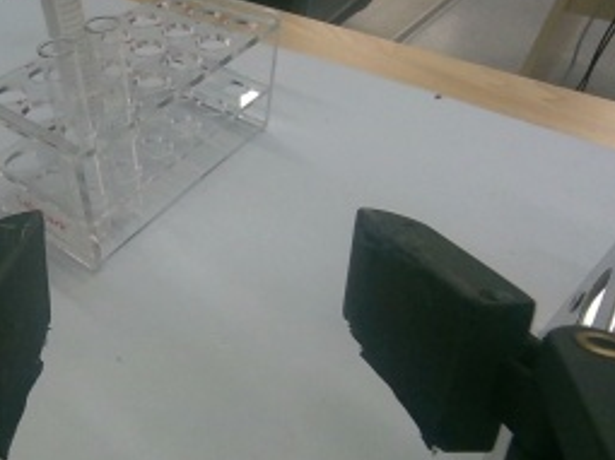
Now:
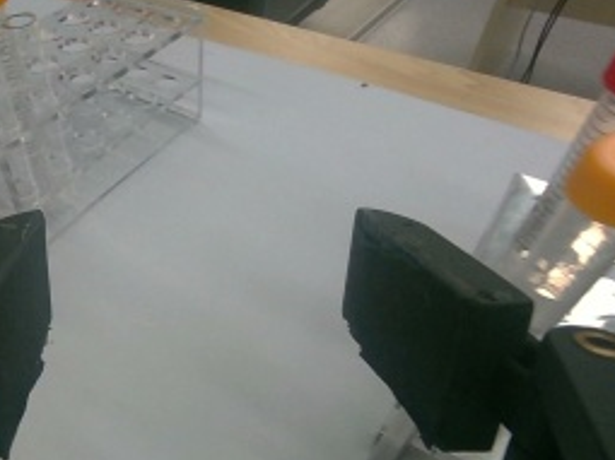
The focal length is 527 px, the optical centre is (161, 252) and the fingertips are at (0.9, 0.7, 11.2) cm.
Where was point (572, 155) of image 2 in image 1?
out of view
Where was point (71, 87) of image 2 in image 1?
[146, 94]
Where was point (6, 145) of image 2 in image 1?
[82, 154]
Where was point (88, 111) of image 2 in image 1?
[155, 117]
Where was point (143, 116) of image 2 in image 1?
[212, 124]
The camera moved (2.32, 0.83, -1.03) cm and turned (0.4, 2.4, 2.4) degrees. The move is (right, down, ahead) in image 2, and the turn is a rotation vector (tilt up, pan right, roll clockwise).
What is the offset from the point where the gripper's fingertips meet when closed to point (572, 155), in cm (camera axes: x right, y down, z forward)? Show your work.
Same point in image 1: out of view, so can't triangulate
Estimated depth ≈ 15.8 cm
Right of the camera ≈ 12.5 cm
Down from the camera ≈ -3.0 cm
Offset = (right, down, depth) - fingertips = (12.5, -3.0, 15.8) - (0.9, 0.7, 11.2) = (11.6, -3.7, 4.6) cm
Is that point where the fingertips would close? no
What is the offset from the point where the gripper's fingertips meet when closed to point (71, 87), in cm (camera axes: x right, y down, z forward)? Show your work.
Same point in image 1: (146, 94)
Lens distortion: small
Corrected for the turn = (146, 94) rotated by (-0.4, -2.4, -2.4) degrees = (117, 99)
Parallax in x = 117 - 71 = 46 px
Pixels from centre = 117 - 161 = -44 px
Depth = (focal length * move right - pixels from centre * move ahead) / parallax = (527 * 2.32 - (-44) * (-1.03)) / 46 = (1222.64 - 45.32) / 46 = 1177.32 / 46 = 25.6 cm
Right of the camera = (x - centre x) * depth / focal length = (71 - 161) * 25.6 / 527 = -4.4 cm
Down from the camera = (y - centre y) * depth / focal length = (87 - 252) * 25.6 / 527 = -8.0 cm
Offset = (right, down, depth) - fingertips = (-4.4, -8.0, 25.6) - (0.9, 0.7, 11.2) = (-5.3, -8.7, 14.4) cm
Is that point where the fingertips would close? no
